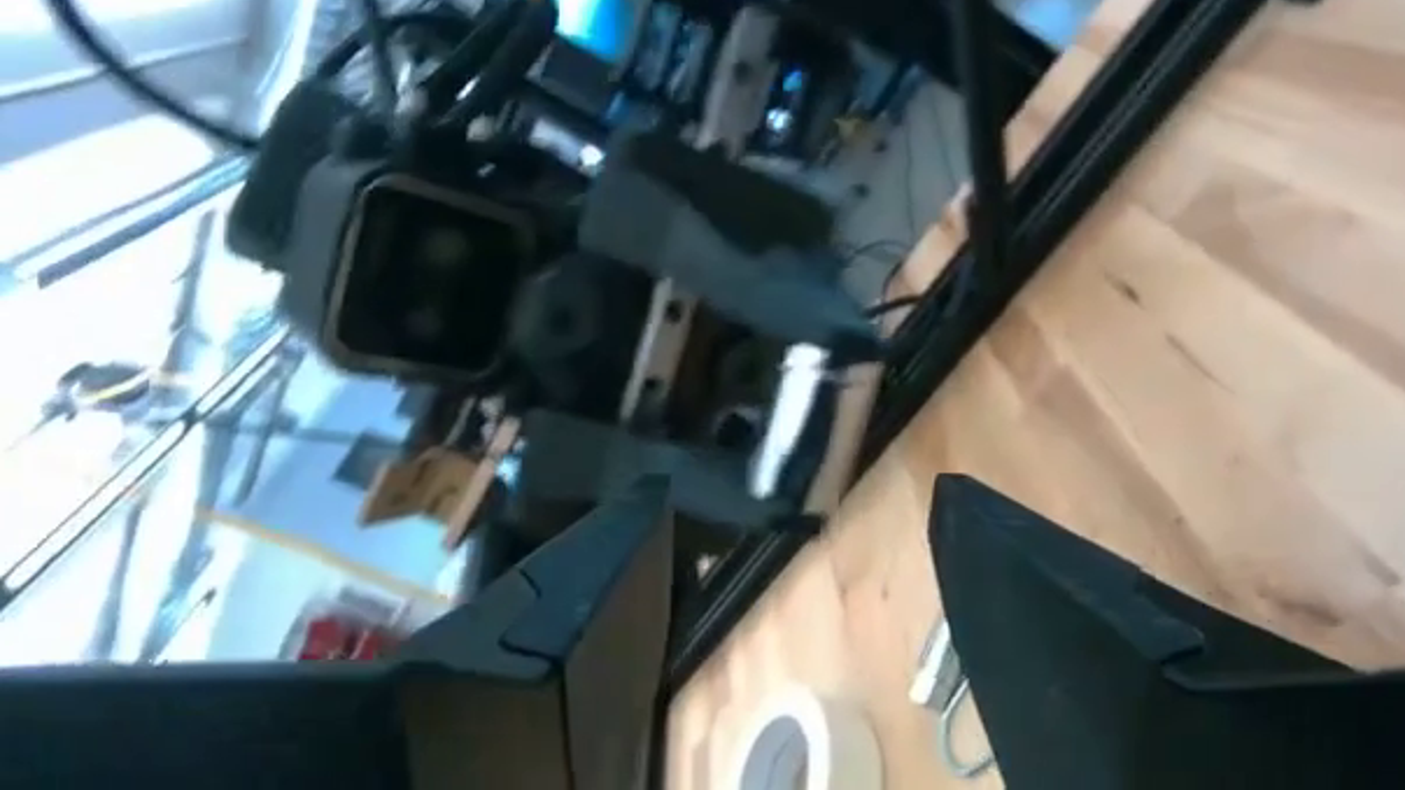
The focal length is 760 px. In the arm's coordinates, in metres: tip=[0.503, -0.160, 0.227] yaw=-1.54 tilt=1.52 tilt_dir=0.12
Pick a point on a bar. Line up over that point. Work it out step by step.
Bar: at (798, 420)
Spot straight below the gripper: below the image
Error right in the image ≈ 0.003 m
Error up in the image ≈ 0.016 m
Image right, in the arm's axes = (cos(yaw), sin(yaw)) = (cos(-1.54), sin(-1.54)) = (0.031, -1.000)
Image up, in the arm's axes = (-sin(yaw), cos(yaw)) = (1.000, 0.031)
Move = error right * image right + error up * image up = 0.003 * (0.031, -1.000) + 0.016 * (1.000, 0.031) = (0.016, -0.003) m
Goal = tip + move = (0.503, -0.160) + (0.016, -0.003) = (0.519, -0.163) m
Distance to move = sqrt(0.016^2 + (-0.003)^2) = 0.016 m
Lined up before the move (within 0.02 m)? 0.016 < 0.02, so yes
